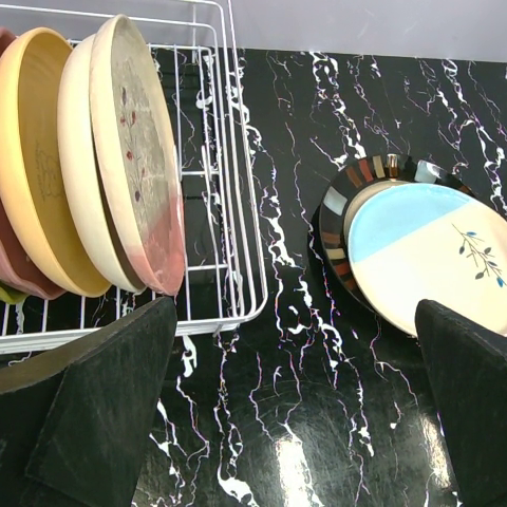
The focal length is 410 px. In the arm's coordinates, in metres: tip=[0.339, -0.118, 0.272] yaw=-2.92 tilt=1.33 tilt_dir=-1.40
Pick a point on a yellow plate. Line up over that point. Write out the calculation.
Yellow plate: at (25, 81)
Where the gripper would land: (236, 400)
Offset right in the picture ≈ -0.155 m
Offset up in the picture ≈ 0.151 m
Picture right, in the arm's axes = (cos(yaw), sin(yaw)) = (cos(-2.92), sin(-2.92)) = (-0.976, -0.220)
Picture up, in the arm's axes = (-sin(yaw), cos(yaw)) = (0.220, -0.976)
Move = offset right · picture right + offset up · picture up = -0.155 · (-0.976, -0.220) + 0.151 · (0.220, -0.976) = (0.184, -0.113) m
Goal = tip + move = (0.339, -0.118) + (0.184, -0.113) = (0.523, -0.231) m
Length of the move = √(0.184² + (-0.113)²) = 0.216 m
Lined up before moving (within 0.02 m)? 0.216 ≥ 0.02, so no
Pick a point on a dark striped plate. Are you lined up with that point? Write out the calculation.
Dark striped plate: at (367, 176)
Where the gripper would land: (236, 400)
Offset right in the picture ≈ 0.130 m
Offset up in the picture ≈ 0.256 m
Picture right, in the arm's axes = (cos(yaw), sin(yaw)) = (cos(-2.92), sin(-2.92)) = (-0.976, -0.220)
Picture up, in the arm's axes = (-sin(yaw), cos(yaw)) = (0.220, -0.976)
Move = offset right · picture right + offset up · picture up = 0.130 · (-0.976, -0.220) + 0.256 · (0.220, -0.976) = (-0.071, -0.278) m
Goal = tip + move = (0.339, -0.118) + (-0.071, -0.278) = (0.268, -0.396) m
Length of the move = √((-0.071)² + (-0.278)²) = 0.287 m
Lined up (within 0.02 m)? 0.287 ≥ 0.02, so no
